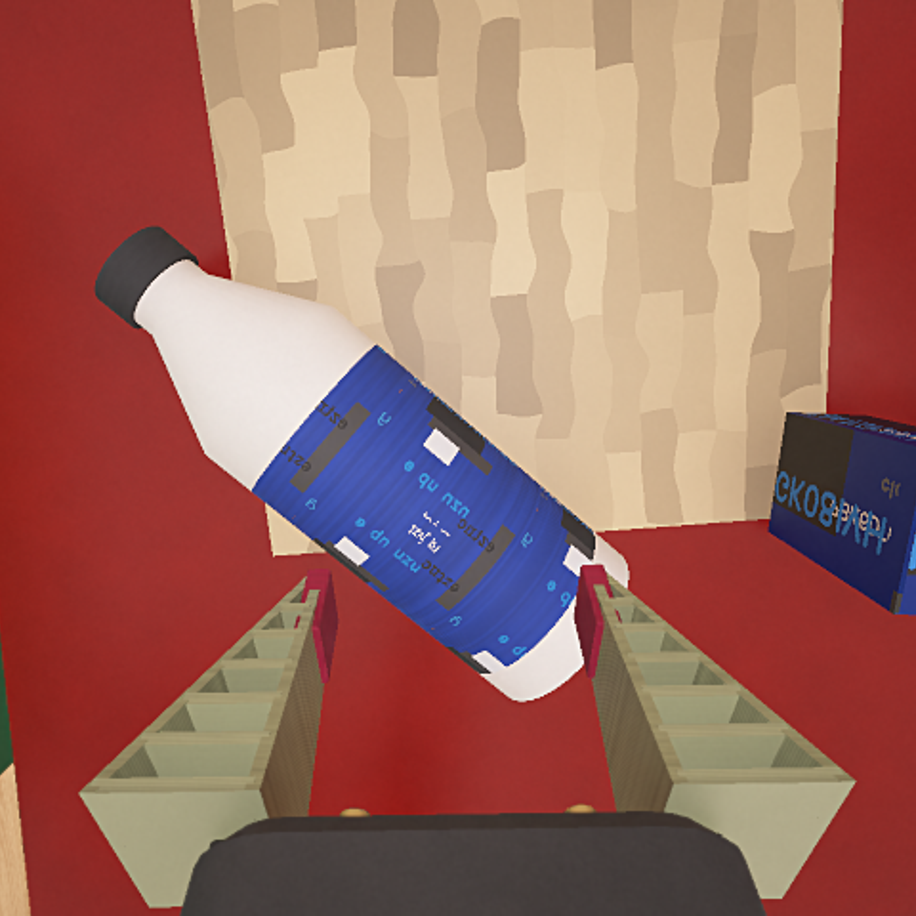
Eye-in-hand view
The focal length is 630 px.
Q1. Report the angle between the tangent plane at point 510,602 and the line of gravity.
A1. 85°

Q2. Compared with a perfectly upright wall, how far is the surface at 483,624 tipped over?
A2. 74°

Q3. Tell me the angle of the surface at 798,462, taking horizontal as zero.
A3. 90°

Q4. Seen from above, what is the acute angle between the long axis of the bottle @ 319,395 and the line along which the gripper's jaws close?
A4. 42°

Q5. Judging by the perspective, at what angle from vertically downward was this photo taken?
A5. 12°

